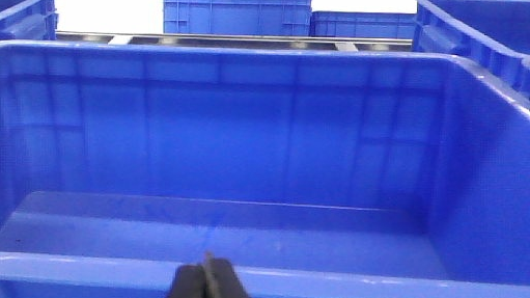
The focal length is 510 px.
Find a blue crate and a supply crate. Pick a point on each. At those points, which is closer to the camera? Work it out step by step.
Blue crate: pixel (245, 14), depth ≈ 147.7 cm
Supply crate: pixel (459, 27), depth ≈ 57.7 cm
Compare the depths: 57.7 < 147.7
Closer: supply crate
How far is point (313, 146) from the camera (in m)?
0.49
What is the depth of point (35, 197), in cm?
53.1
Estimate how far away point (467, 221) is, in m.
0.41
